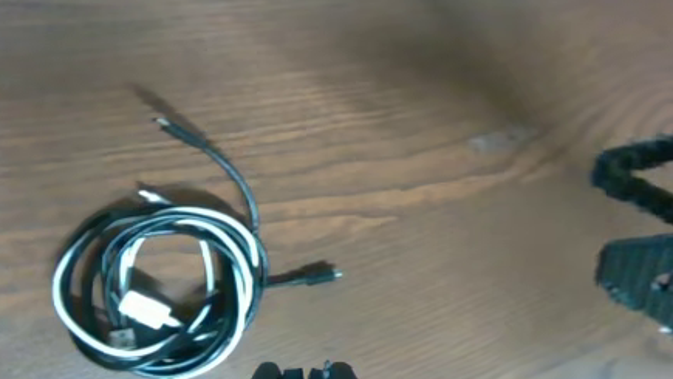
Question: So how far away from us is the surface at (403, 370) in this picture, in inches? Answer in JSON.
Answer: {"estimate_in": 14.7}

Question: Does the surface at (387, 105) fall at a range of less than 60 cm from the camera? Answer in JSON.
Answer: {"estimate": true}

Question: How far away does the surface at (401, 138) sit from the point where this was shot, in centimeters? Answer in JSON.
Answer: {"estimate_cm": 41.7}

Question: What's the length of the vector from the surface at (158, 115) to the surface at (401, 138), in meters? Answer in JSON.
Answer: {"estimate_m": 0.192}

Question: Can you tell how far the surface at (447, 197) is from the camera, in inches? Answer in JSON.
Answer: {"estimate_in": 16.8}

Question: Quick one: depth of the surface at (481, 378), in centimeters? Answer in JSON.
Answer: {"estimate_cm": 40.3}

